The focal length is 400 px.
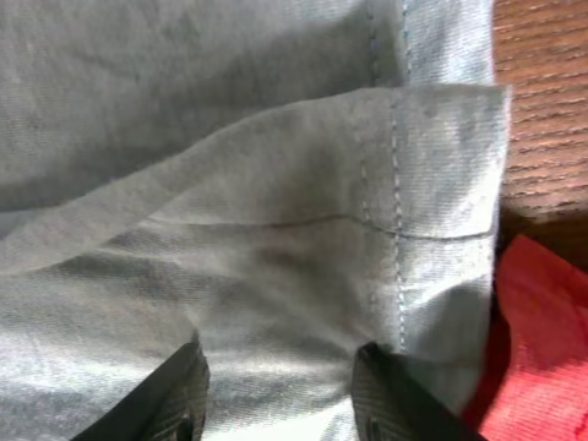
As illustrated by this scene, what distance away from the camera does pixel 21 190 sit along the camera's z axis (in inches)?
3.29

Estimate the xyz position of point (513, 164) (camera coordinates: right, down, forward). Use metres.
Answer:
(0.044, -0.011, 0.081)

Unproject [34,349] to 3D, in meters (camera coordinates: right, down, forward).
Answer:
(-0.065, 0.032, 0.096)

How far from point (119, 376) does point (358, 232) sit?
7.1 centimetres

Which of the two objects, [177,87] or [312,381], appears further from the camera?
[312,381]

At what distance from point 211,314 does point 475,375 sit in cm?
5.7

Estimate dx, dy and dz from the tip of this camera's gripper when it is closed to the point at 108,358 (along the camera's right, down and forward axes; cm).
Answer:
(-4.2, 0.0, 0.2)

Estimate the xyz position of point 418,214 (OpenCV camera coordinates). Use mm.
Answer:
(23, -1, 75)

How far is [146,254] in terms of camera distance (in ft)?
0.29

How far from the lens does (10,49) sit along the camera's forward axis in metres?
0.07

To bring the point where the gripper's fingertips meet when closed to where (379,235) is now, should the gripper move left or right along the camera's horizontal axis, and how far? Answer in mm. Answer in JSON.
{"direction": "right", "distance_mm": 21}

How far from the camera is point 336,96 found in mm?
73

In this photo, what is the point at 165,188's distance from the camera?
0.263 feet

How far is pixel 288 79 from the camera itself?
7.5cm

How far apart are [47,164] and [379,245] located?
2.80 inches

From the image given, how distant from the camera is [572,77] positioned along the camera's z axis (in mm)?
74

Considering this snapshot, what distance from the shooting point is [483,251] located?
74 millimetres

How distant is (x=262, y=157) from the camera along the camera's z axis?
0.255ft

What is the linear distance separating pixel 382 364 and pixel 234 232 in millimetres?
41

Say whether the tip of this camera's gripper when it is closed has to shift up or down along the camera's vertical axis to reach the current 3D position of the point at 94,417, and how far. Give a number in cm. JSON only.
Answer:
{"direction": "down", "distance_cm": 1.9}

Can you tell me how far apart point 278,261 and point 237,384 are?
3.6cm

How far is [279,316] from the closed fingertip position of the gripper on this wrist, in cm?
1.3

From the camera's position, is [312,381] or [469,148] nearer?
[469,148]
